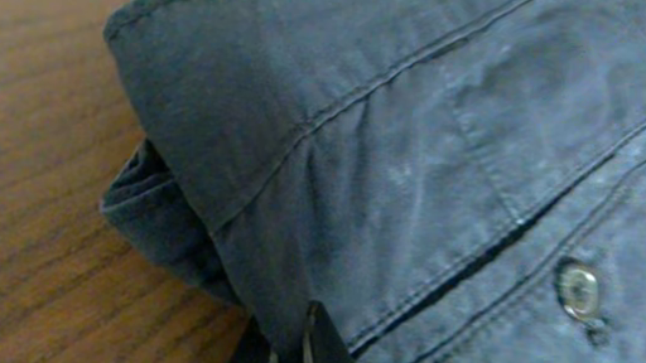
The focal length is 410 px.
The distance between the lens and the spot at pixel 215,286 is 10.1 cm.
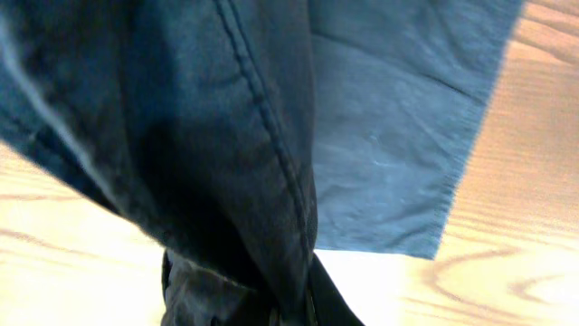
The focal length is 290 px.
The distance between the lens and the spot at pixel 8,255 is 31.9 cm.
